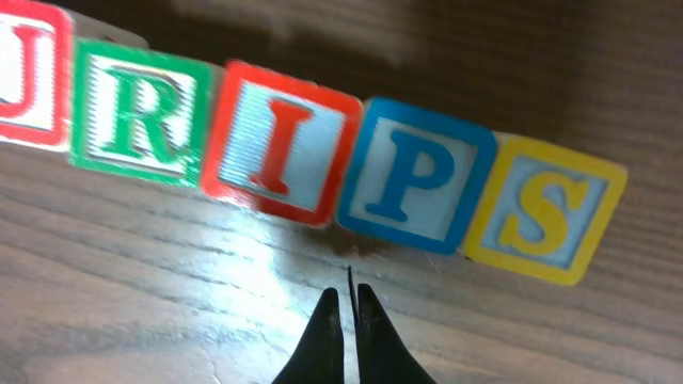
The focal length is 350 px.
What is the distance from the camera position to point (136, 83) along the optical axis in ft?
0.239

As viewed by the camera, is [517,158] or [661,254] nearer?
[517,158]

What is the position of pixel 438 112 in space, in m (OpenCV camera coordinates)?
(0.030, -0.023, 0.103)

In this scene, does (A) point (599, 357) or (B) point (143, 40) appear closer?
(B) point (143, 40)

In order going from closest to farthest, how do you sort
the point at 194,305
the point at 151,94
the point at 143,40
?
1. the point at 151,94
2. the point at 143,40
3. the point at 194,305

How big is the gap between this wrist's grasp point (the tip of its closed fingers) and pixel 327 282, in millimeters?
21

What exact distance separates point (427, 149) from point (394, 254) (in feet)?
0.159

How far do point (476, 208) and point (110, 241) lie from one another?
0.370 feet

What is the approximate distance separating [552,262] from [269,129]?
0.236 ft

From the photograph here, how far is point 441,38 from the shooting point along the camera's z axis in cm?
9.8

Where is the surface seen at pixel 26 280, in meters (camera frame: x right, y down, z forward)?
(-0.106, 0.030, 0.117)

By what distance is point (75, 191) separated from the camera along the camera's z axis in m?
0.110

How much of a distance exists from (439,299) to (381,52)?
3.19 inches

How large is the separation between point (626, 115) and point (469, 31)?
0.054 m

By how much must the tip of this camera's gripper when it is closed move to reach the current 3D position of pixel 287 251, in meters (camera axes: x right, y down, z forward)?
(-0.016, -0.015, 0.019)

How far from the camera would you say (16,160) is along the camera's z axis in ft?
0.353

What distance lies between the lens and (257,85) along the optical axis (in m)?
0.072

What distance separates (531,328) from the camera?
11.8 cm

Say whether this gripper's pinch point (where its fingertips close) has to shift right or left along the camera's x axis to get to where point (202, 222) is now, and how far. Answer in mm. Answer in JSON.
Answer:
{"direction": "left", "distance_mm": 44}

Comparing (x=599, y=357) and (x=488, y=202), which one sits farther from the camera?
(x=599, y=357)

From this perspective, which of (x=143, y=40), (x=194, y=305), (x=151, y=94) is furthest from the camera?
(x=194, y=305)

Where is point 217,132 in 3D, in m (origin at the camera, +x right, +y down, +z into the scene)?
(-0.026, -0.012, 0.075)

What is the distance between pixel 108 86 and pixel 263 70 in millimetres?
34

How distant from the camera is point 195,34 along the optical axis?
0.099m

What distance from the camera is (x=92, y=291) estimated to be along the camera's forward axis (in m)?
0.118

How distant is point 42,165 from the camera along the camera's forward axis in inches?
4.24

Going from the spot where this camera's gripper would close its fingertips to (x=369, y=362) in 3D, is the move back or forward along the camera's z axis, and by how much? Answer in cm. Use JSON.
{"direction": "back", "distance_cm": 3.4}
